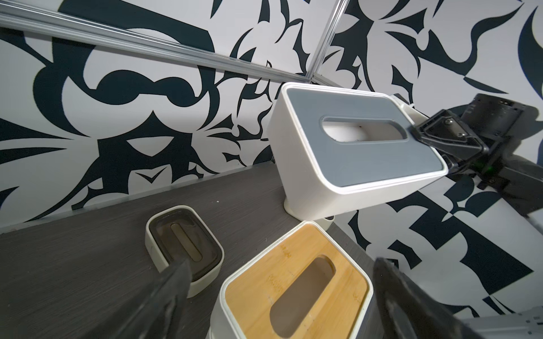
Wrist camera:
If the hand sits mid-frame, which side of it, left or right, has more room to spare because of the grey-lidded box at (361, 152)?
Answer:
Left
Swinging the camera to the left, is the dark lid at (183, 243) lost from view earlier or later than the middle of the current shot?
Answer:
Later
